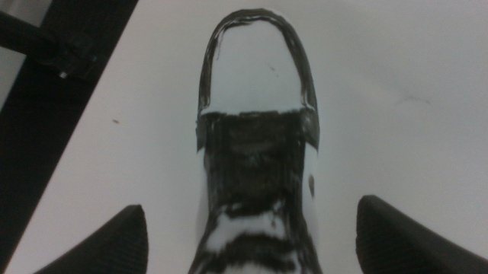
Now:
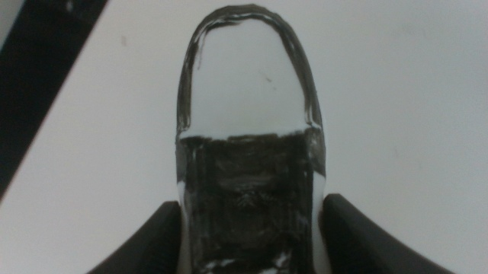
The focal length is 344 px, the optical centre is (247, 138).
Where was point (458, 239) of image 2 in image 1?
out of view
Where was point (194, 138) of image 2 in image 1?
moved
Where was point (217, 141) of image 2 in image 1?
moved
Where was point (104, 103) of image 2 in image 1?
[102, 188]
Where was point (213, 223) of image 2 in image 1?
moved
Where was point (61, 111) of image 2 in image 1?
[57, 197]
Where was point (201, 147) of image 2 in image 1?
moved
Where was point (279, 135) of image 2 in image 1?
moved
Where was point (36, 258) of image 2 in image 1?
out of view
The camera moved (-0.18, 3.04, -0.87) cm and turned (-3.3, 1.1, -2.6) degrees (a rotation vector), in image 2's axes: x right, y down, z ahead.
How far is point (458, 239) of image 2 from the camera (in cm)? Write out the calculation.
Match in image 1: out of view, so can't triangulate
Estimated depth ≈ 17.7 cm
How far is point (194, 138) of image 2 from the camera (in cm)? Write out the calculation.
Match in image 1: it moved, so can't triangulate
Estimated depth ≈ 9.5 cm
